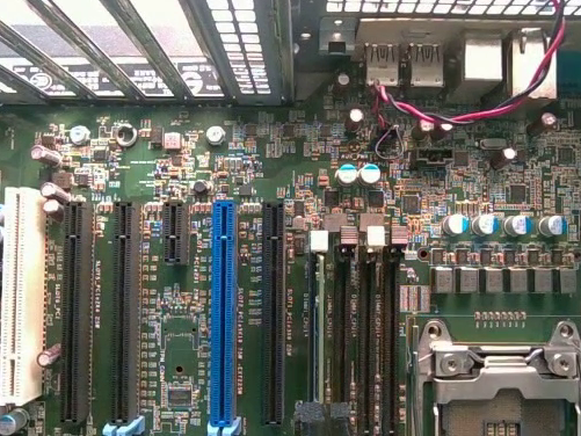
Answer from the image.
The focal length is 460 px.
What's the distance to the open processor socket at (500, 414) from the camera position (cm)? Answer: 18.3
How far is pixel (50, 1) from me, looking through this camera (cm)? Answer: 12.3
What is the depth value of pixel (399, 225) (cm)? Answer: 19.3
